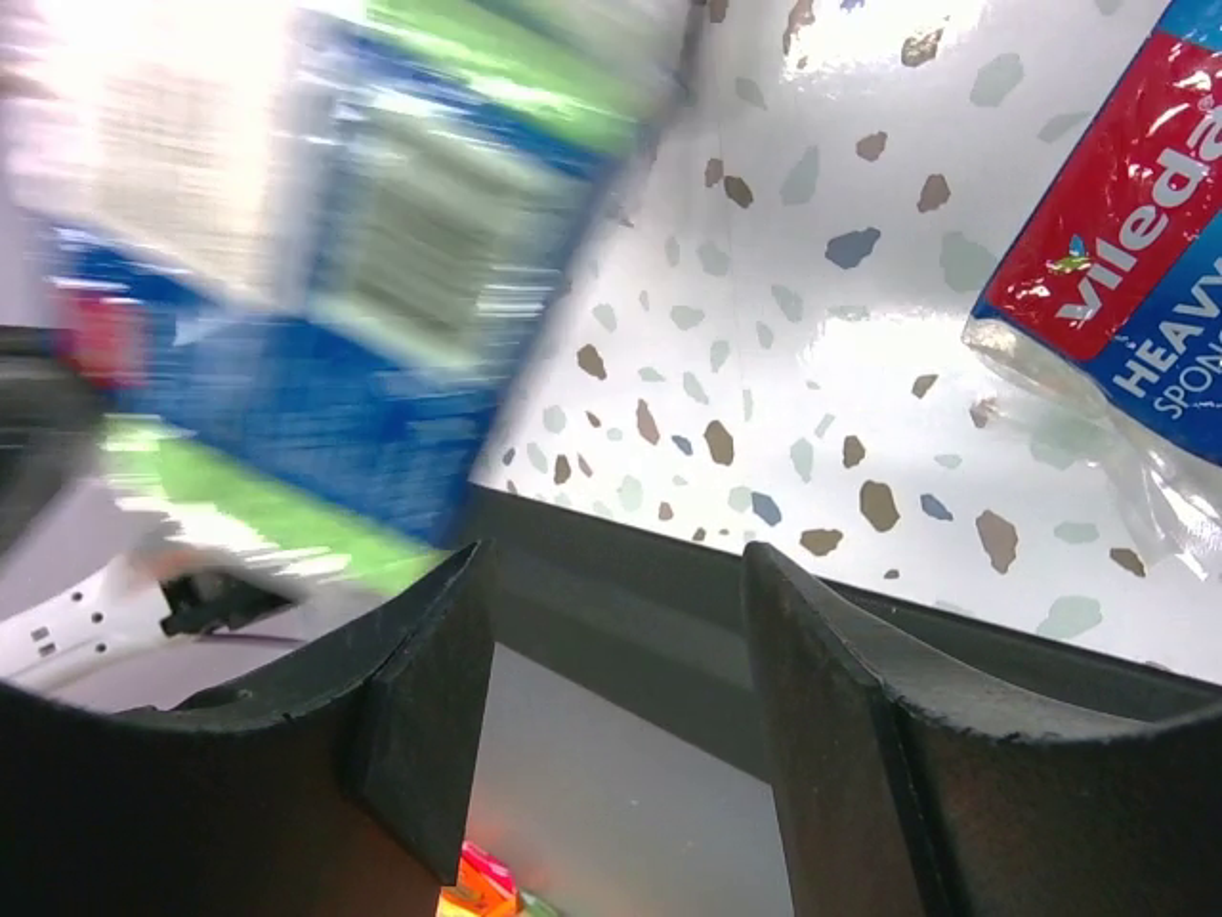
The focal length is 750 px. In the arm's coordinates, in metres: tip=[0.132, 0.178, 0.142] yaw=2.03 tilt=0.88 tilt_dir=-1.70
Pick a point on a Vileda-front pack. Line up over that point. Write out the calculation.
Vileda-front pack: pixel (1100, 306)
Spot straight below the gripper: (932, 398)
Offset right in the image: about 0.055 m
Offset up in the image: about 0.048 m
Image right, in the arm's axes = (cos(yaw), sin(yaw)) = (cos(2.03), sin(2.03)) = (-0.443, 0.896)
Image up, in the arm's axes = (-sin(yaw), cos(yaw)) = (-0.896, -0.443)
Move = offset right * image right + offset up * image up = 0.055 * (-0.443, 0.896) + 0.048 * (-0.896, -0.443) = (-0.067, 0.028) m
Target = tip + move = (0.132, 0.178) + (-0.067, 0.028) = (0.065, 0.206) m
Distance to move = sqrt((-0.067)^2 + 0.028^2) = 0.073 m
Lined up before the move (within 0.02 m)? 0.073 >= 0.02, so no
